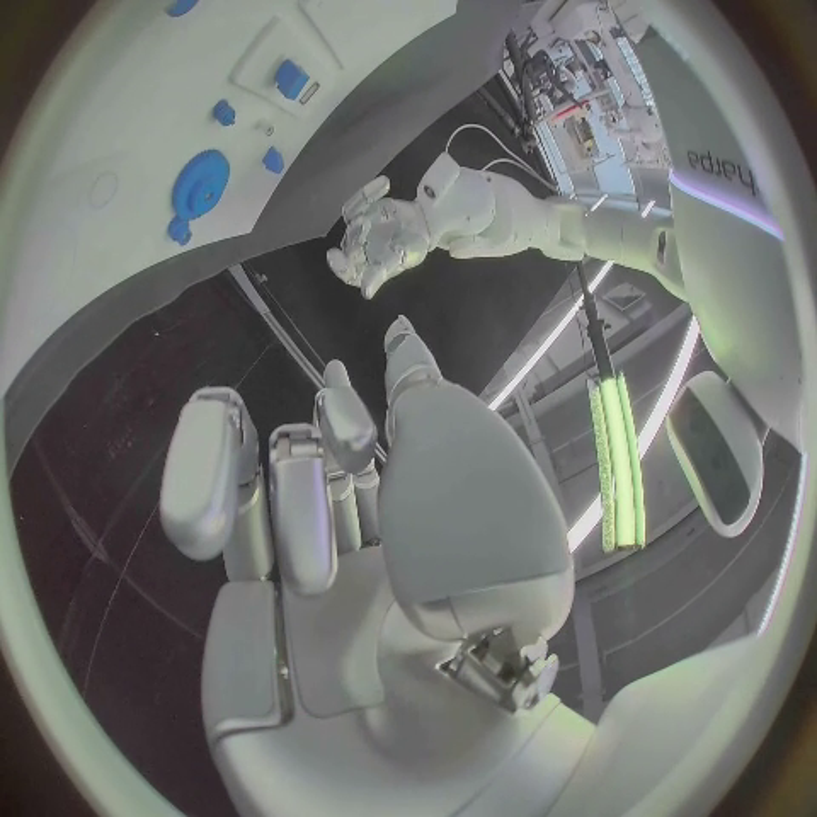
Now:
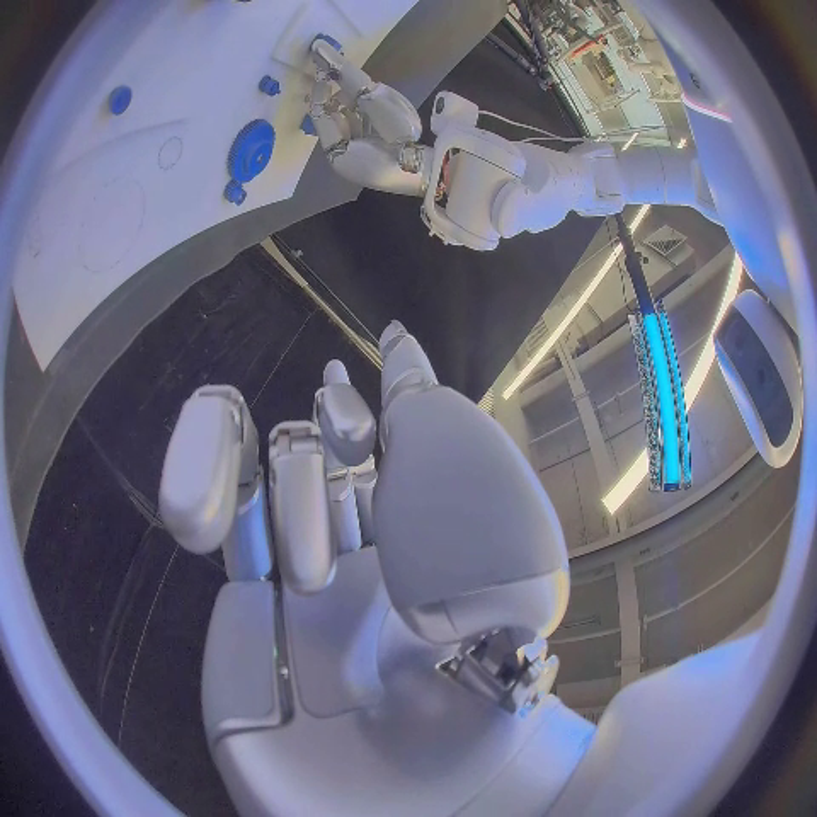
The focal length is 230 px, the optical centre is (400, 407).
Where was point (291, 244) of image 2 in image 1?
[256, 268]
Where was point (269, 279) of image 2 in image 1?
[229, 304]
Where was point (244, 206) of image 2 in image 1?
[191, 244]
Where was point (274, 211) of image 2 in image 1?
[230, 246]
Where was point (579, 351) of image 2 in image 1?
[536, 397]
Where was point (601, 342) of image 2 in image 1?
[558, 390]
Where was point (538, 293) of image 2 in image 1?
[499, 344]
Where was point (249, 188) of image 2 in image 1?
[196, 225]
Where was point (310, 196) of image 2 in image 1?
[273, 232]
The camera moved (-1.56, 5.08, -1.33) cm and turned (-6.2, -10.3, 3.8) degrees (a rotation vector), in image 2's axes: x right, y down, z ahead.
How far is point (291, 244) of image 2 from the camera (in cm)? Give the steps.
In image 1: (256, 268)
Lens distortion: too large to triangulate
Depth by eye ≈ 91.5 cm
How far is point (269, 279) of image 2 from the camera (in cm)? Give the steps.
In image 1: (229, 304)
Lens distortion: too large to triangulate
Depth by eye ≈ 71.7 cm
